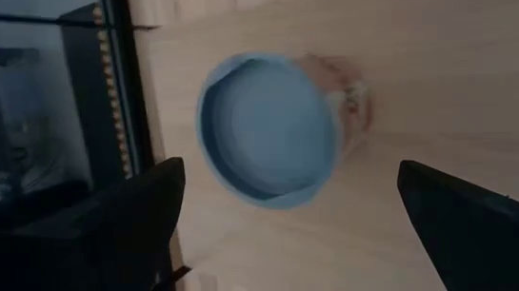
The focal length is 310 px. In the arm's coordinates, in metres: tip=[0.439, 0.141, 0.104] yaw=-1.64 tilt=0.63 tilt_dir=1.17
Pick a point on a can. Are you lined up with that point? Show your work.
Can: at (269, 129)
Spot straight below the gripper: (309, 170)
Error right in the picture ≈ -0.016 m
Error up in the picture ≈ 0.014 m
Picture right, in the arm's axes = (cos(yaw), sin(yaw)) = (cos(-1.64), sin(-1.64)) = (-0.069, -0.998)
Picture up, in the arm's axes = (-sin(yaw), cos(yaw)) = (0.998, -0.069)
Move = error right · picture right + error up · picture up = -0.016 · (-0.069, -0.998) + 0.014 · (0.998, -0.069) = (0.015, 0.015) m
New position = tip + move = (0.439, 0.141) + (0.015, 0.015) = (0.454, 0.156) m
Distance to move = √(0.015² + 0.015²) = 0.021 m
Lined up (within 0.02 m)? 0.021 ≥ 0.02, so no
